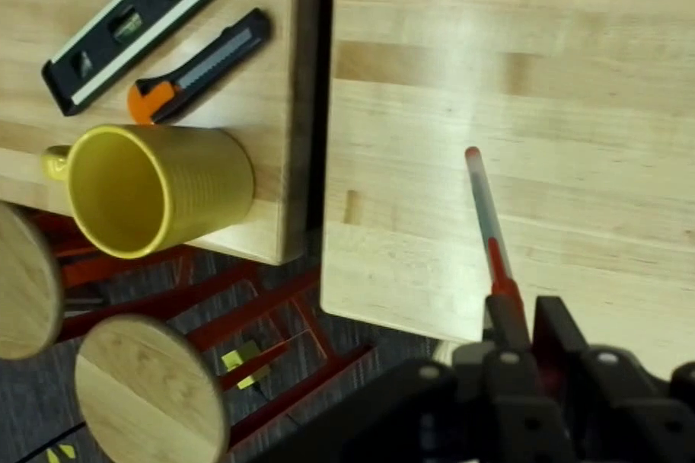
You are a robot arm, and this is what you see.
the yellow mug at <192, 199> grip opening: 3.1 inches
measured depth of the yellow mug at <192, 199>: 14.8 inches
